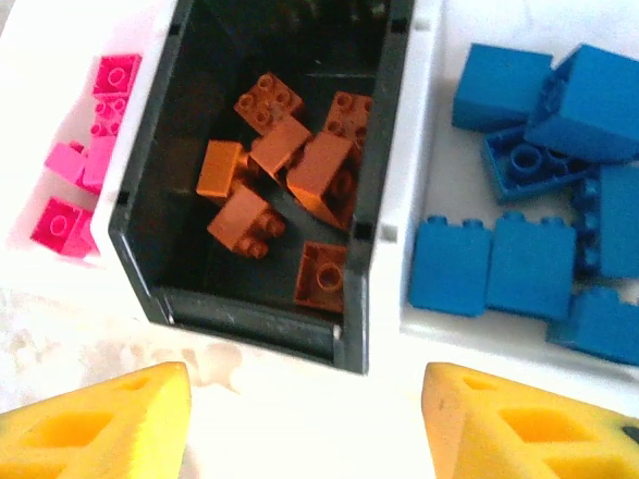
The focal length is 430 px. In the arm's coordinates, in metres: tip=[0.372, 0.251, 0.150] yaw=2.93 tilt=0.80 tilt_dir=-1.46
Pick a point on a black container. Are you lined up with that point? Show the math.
Black container: pixel (382, 120)
Spot straight below the gripper: (376, 369)
Error right in the picture ≈ 0.014 m
Error up in the picture ≈ 0.095 m
Picture right, in the arm's axes = (cos(yaw), sin(yaw)) = (cos(2.93), sin(2.93)) = (-0.978, 0.210)
Picture up, in the arm's axes = (-sin(yaw), cos(yaw)) = (-0.210, -0.978)
Move = error right · picture right + error up · picture up = 0.014 · (-0.978, 0.210) + 0.095 · (-0.210, -0.978) = (-0.034, -0.090) m
Target = tip + move = (0.372, 0.251) + (-0.034, -0.090) = (0.338, 0.161) m
Length of the move = √((-0.034)² + (-0.090)²) = 0.096 m
Lined up (within 0.02 m)? 0.096 ≥ 0.02, so no
